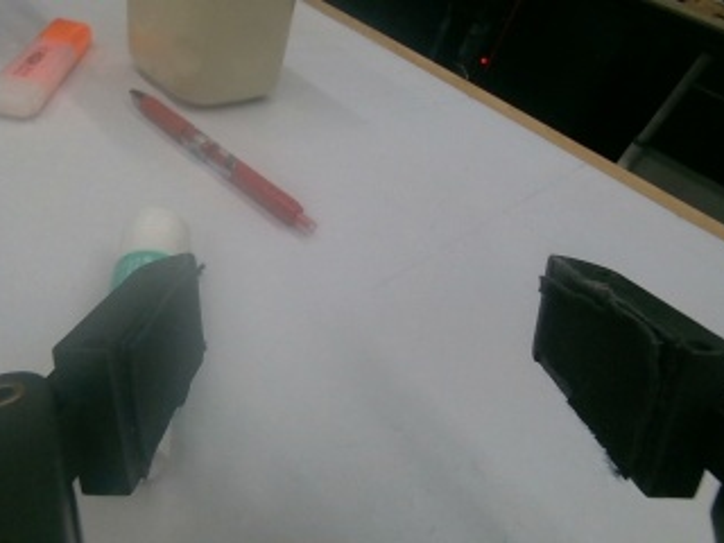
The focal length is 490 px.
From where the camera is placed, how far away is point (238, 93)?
30.4 centimetres

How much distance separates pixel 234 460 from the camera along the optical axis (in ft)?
0.479

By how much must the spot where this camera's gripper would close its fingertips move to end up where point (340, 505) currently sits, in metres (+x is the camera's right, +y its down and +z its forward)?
(-0.008, 0.064, 0.034)

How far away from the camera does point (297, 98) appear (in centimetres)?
35.2

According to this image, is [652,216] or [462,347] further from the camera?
[652,216]

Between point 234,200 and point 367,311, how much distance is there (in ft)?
0.294

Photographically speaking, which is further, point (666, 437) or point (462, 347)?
point (462, 347)

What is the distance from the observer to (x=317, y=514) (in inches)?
5.60

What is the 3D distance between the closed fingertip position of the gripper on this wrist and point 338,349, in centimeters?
8.2

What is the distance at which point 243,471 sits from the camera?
0.474 ft

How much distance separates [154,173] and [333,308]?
116 mm

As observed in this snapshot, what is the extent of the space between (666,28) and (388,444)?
1085 mm

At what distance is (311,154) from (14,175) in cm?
15.5

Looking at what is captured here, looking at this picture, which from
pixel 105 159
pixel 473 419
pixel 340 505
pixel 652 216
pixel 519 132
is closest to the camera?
pixel 340 505

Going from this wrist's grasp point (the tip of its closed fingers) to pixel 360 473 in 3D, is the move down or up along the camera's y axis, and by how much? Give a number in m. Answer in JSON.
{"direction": "down", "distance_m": 0.058}

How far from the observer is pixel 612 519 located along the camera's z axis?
0.173 metres

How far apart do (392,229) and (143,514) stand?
0.177 metres

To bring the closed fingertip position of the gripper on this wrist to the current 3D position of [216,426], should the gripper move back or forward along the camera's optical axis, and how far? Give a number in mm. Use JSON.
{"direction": "forward", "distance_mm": 39}

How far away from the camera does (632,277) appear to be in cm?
30.0

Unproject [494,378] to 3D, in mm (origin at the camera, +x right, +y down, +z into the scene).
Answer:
(54, 44, 205)

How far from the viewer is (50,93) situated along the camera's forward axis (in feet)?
0.850

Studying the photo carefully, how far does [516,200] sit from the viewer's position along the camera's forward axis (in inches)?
13.05

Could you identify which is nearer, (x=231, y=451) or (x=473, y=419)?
(x=231, y=451)

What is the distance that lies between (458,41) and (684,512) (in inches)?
75.08

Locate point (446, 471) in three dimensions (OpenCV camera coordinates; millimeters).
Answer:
(28, 67, 166)

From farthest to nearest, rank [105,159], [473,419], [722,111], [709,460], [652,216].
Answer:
[722,111]
[652,216]
[105,159]
[473,419]
[709,460]

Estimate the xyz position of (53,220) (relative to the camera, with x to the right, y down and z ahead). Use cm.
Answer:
(-12.8, -2.1, 19.5)
